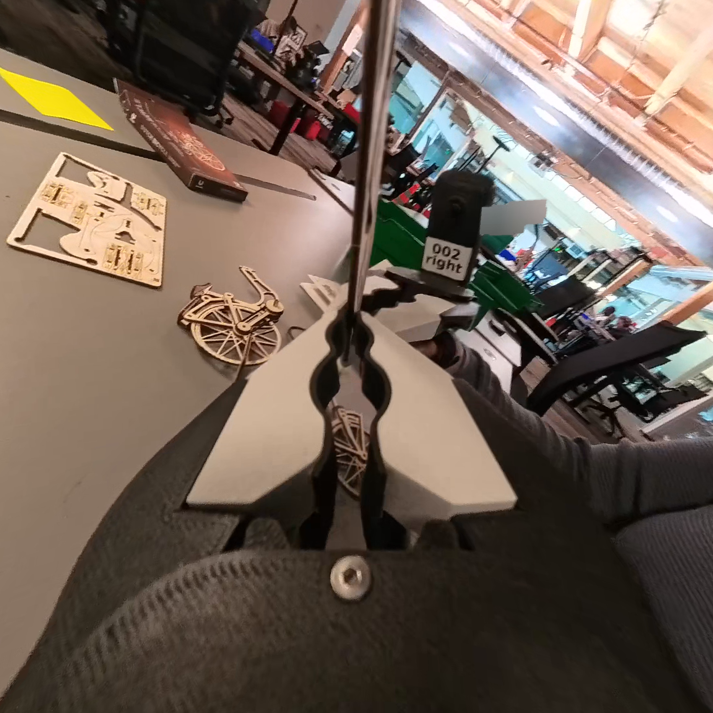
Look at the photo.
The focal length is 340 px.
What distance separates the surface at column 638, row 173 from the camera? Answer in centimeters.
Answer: About 477.6 centimeters from the camera.
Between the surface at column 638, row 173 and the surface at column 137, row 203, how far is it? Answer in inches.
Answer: The distance is about 260.4 inches.
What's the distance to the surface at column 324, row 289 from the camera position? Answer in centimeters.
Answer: Close to 42.9 centimeters.
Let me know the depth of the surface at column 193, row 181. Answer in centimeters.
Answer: Its depth is about 42.1 centimeters.
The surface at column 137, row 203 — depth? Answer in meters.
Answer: About 0.331 meters from the camera.
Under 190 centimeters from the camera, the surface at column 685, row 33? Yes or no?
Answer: No
